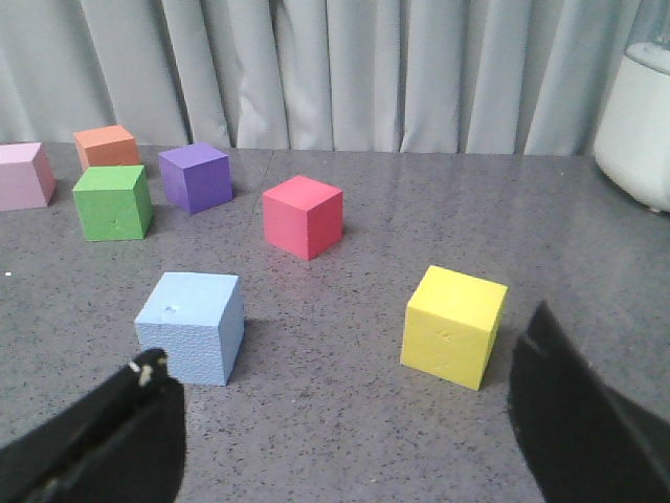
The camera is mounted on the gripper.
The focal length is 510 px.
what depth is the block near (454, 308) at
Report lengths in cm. 37.7
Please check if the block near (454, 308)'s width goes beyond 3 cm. yep
